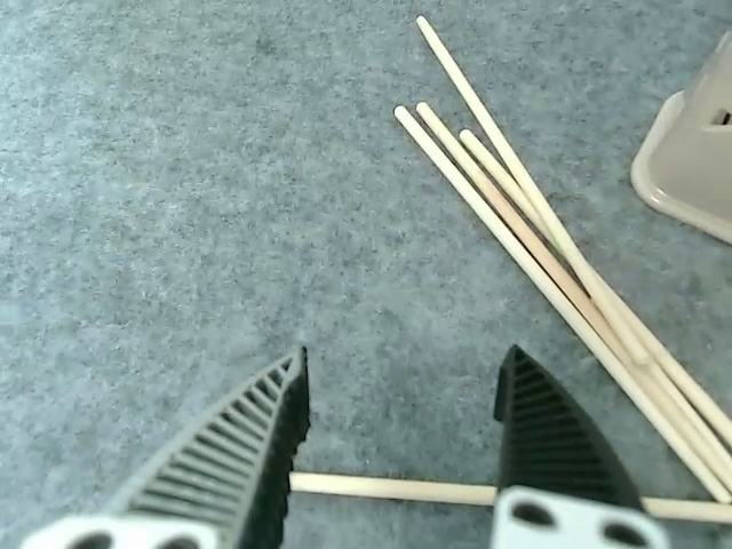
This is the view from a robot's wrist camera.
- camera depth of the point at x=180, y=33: 0.253 metres
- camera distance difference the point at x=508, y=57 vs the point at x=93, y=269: 0.044 metres
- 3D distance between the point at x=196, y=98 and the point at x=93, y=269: 0.089 metres
